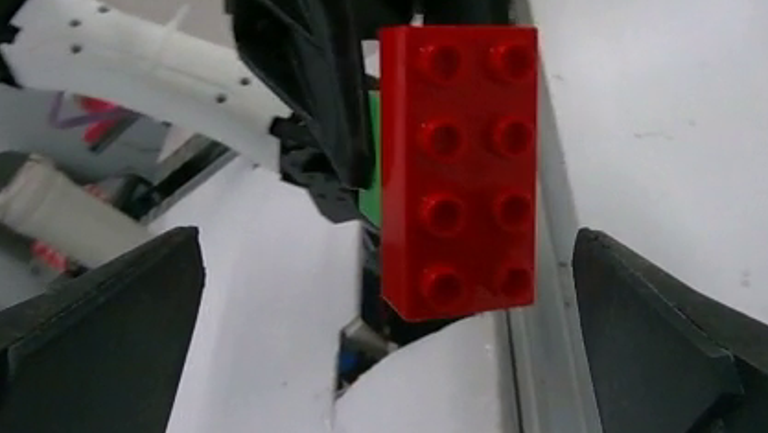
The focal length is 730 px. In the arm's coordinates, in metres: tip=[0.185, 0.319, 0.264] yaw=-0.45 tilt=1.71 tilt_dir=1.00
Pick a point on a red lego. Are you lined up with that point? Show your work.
Red lego: pixel (457, 83)
Where the gripper would land if lowered vertically: (411, 265)
Offset right in the image ≈ 0.027 m
Offset up in the image ≈ 0.023 m
Image right, in the arm's axes = (cos(yaw), sin(yaw)) = (cos(-0.45), sin(-0.45)) = (0.900, -0.435)
Image up, in the arm's axes = (-sin(yaw), cos(yaw)) = (0.435, 0.900)
Move = offset right × image right + offset up × image up = 0.027 × (0.900, -0.435) + 0.023 × (0.435, 0.900) = (0.034, 0.009) m
Target = tip + move = (0.185, 0.319) + (0.034, 0.009) = (0.219, 0.328) m
Length of the move = √(0.034² + 0.009²) = 0.035 m
Lined up (within 0.02 m)? 0.035 ≥ 0.02, so no
